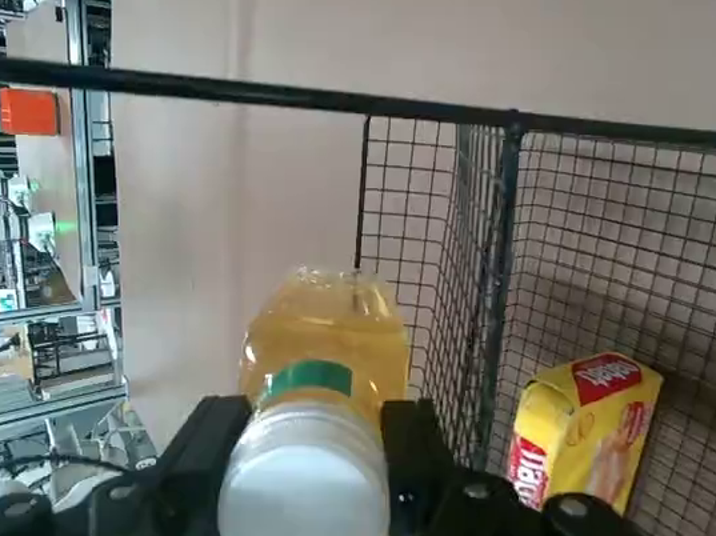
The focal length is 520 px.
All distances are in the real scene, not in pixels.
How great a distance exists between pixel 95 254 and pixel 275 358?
2.126 m

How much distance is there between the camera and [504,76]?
15.33 inches

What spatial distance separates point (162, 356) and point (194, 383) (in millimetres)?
212

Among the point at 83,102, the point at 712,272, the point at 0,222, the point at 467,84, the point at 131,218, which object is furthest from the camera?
the point at 0,222

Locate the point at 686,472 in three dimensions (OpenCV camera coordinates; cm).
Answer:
(20.1, 12.6, 31.8)

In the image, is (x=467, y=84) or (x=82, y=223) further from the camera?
(x=82, y=223)

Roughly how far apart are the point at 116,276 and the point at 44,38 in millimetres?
1011

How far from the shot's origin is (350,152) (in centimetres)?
55.1

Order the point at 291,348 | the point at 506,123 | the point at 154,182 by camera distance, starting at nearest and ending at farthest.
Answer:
the point at 506,123 → the point at 291,348 → the point at 154,182

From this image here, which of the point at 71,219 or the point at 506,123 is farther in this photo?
the point at 71,219

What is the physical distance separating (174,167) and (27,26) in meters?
2.040

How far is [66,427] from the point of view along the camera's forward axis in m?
3.272

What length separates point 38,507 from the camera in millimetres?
93

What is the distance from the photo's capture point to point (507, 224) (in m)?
0.141

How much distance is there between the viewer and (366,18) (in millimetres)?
506

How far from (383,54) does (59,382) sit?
5280 mm

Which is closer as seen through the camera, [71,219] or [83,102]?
[83,102]

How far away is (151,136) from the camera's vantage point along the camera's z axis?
3.603 ft

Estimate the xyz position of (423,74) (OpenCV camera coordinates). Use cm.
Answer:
(5.8, -17.2, 45.3)

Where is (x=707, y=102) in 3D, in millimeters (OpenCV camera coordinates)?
(196, -93, 287)

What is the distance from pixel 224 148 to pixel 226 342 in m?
0.324

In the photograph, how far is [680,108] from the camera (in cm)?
29.9

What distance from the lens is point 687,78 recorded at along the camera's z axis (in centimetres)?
29.4
